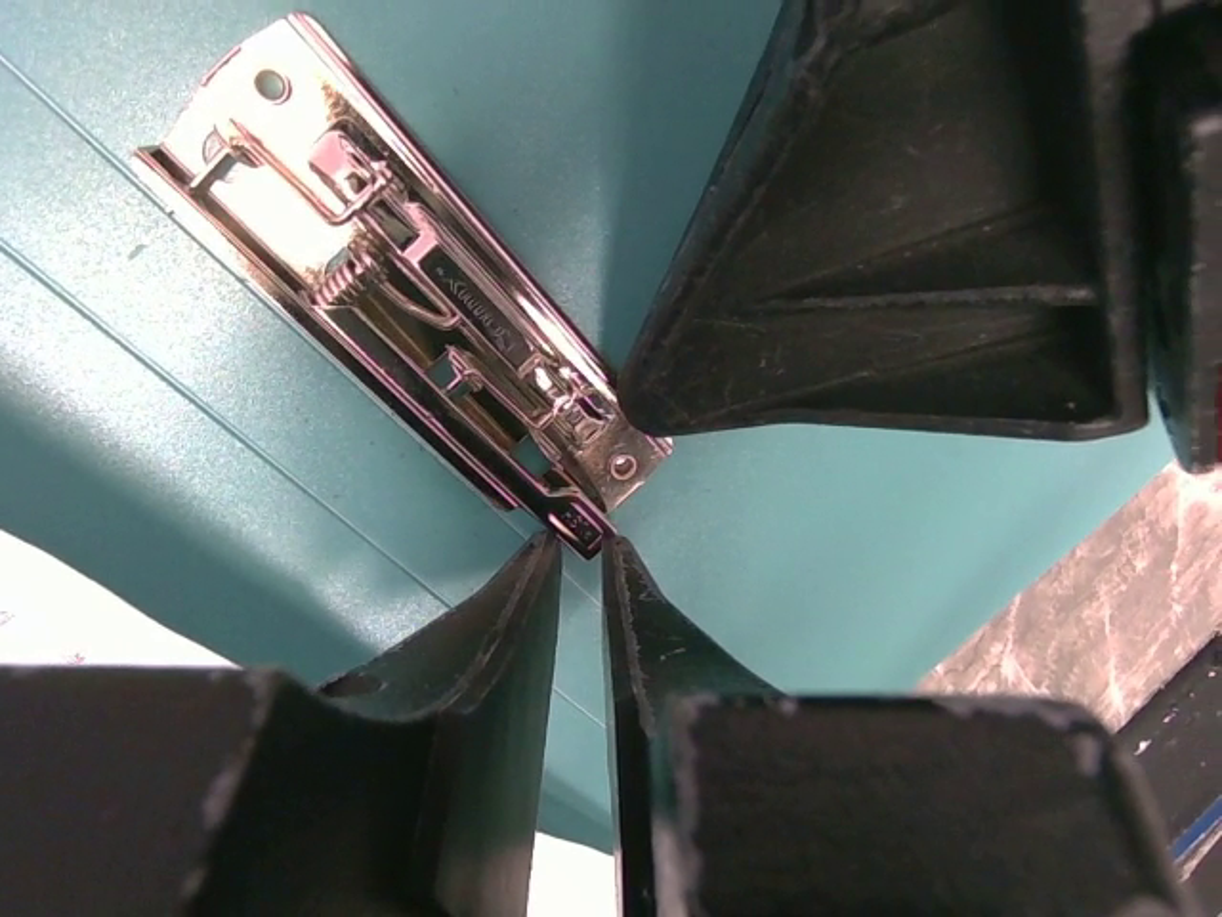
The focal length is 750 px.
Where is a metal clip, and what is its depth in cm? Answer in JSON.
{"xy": [312, 191], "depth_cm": 11.8}
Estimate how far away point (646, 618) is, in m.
0.100
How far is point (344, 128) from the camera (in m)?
0.116
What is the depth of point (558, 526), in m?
0.149
